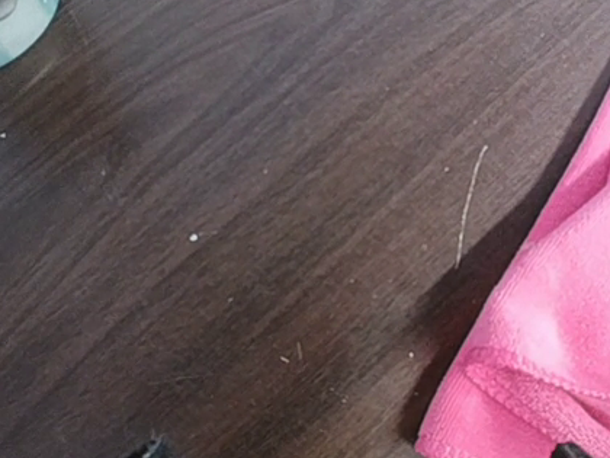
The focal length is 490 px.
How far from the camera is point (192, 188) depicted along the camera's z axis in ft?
0.614

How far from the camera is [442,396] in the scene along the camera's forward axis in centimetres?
15.3

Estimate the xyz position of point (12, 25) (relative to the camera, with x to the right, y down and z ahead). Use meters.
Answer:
(-0.140, -0.094, 0.190)

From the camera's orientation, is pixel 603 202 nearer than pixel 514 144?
Yes

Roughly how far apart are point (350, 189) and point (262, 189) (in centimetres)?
3.4

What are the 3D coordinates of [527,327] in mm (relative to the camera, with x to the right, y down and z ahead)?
(71, 32, 144)

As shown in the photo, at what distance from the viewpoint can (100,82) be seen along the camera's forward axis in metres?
0.203

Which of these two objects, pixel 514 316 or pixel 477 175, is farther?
pixel 477 175

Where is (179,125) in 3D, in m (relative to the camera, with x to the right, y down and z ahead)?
(-0.052, -0.042, 0.195)

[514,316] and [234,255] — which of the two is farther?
[234,255]

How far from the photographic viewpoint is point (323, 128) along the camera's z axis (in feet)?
0.638

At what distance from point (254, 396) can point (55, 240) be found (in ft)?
0.328

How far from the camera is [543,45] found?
0.209m

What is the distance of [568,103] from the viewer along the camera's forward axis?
7.86 inches

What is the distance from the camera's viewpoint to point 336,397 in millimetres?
164

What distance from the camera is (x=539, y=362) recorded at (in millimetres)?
140

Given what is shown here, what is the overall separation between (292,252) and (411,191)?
2.05 inches

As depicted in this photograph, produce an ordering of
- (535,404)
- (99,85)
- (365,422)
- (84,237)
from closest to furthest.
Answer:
(535,404), (365,422), (84,237), (99,85)

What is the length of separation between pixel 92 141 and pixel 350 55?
0.387 feet

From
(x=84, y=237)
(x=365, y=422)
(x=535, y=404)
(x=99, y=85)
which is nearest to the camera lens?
(x=535, y=404)

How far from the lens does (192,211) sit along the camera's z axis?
184 mm

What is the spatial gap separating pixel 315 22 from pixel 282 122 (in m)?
0.056

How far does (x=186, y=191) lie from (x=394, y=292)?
0.088 metres
